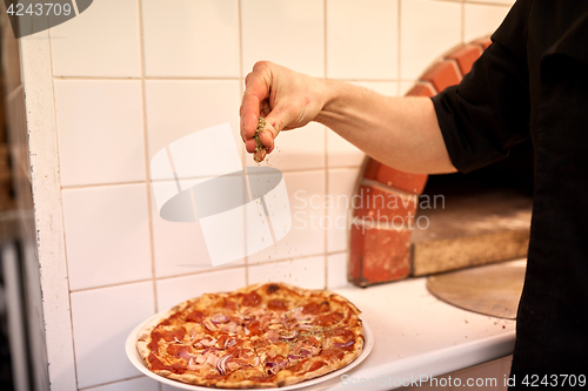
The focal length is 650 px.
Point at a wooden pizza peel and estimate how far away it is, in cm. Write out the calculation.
Pixel: (482, 288)
Edges: (427, 288), (521, 288)
Size in pixels = 521 - 427 = 94 px
Actual size ~ 15.8 cm
Distance from the camera = focal length * actual size / size in pixels = 650 * 15.8 / 94 = 109.3 cm
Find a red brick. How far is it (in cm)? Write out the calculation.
Pixel: (385, 206)
Edges: (354, 199), (415, 211)
Size in pixels = sqrt((415 - 354)**2 + (211 - 199)**2) = 62 px
Actual size ~ 10.5 cm
Distance from the camera = focal length * actual size / size in pixels = 650 * 10.5 / 62 = 110.1 cm
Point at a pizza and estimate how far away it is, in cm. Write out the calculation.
Pixel: (254, 337)
Edges: (137, 346), (362, 328)
Size in pixels = sqrt((362 - 137)**2 + (346 - 328)**2) = 226 px
Actual size ~ 30.5 cm
Distance from the camera = focal length * actual size / size in pixels = 650 * 30.5 / 226 = 87.7 cm
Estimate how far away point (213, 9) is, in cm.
96.0
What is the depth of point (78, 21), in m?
0.898
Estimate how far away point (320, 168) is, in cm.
106.7
